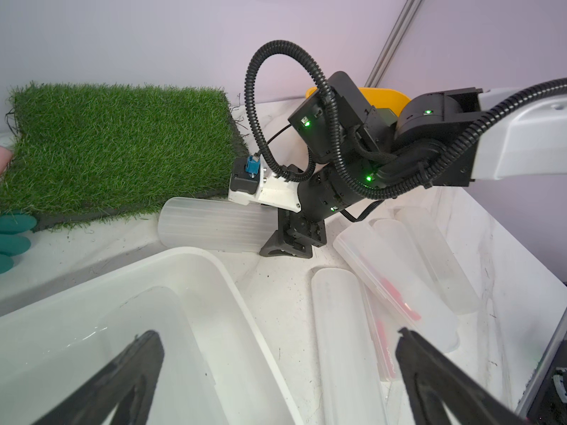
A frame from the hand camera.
The spot at (412, 387) appears at a camera distance of 8.8 centimeters.
The direct distance between the spot at (134, 164) and the spot at (60, 215) works out to 11.5 centimeters.
The spot at (546, 289) and the spot at (383, 309) sit about 41.1 centimeters from each other.
Between the spot at (254, 397) and the spot at (60, 215), the object deeper in the scene is the spot at (60, 215).
Measured from the camera, the spot at (134, 164) is 38.3 centimeters away.
Seen from the camera, the spot at (383, 309) lies further off than the spot at (538, 104) by about 21.5 centimeters.
